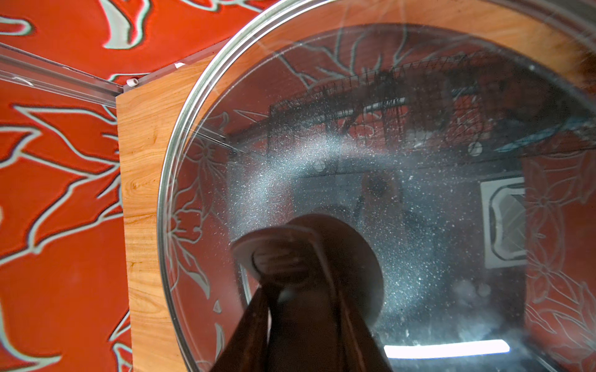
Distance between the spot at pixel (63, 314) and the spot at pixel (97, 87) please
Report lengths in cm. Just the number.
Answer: 34.7
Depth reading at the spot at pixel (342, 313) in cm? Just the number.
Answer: 7.9
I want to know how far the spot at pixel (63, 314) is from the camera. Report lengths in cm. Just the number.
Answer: 31.7
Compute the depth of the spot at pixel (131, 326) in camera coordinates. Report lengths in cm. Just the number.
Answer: 35.6
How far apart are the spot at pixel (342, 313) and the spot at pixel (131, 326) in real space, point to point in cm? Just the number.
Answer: 45.4
